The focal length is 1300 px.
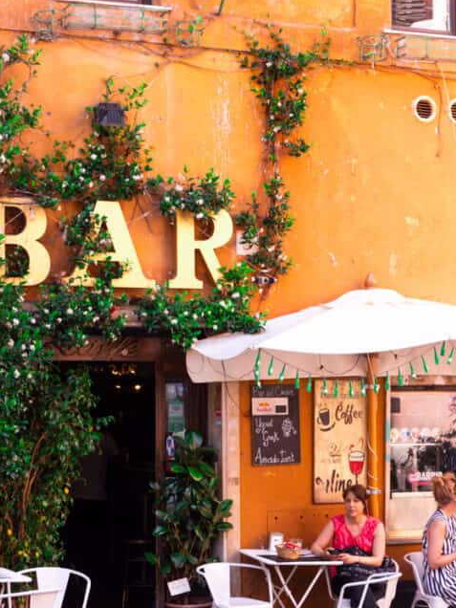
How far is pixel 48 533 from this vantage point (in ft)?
32.1

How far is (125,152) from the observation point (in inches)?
396

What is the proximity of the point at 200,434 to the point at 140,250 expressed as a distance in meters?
1.65

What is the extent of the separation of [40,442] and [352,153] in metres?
3.55

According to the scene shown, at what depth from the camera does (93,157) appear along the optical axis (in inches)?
385

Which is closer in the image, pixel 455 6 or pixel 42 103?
pixel 42 103

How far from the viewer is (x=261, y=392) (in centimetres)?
1048

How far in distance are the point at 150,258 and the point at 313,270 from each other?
1.43 metres

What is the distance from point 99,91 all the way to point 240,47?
1291 millimetres

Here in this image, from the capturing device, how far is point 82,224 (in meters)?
9.68

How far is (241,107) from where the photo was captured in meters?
10.6

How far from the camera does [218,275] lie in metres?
10.2

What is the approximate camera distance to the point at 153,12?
10314mm

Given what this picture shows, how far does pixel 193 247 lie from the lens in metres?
10.1

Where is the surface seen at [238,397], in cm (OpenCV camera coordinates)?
(8, 74, 1042)

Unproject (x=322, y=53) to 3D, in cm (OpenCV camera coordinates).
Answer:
(78, -208, 1081)

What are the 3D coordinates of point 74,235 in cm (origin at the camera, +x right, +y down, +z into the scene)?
(-114, -51, 965)

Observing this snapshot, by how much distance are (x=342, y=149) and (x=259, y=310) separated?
1573mm

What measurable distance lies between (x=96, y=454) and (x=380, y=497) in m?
3.60
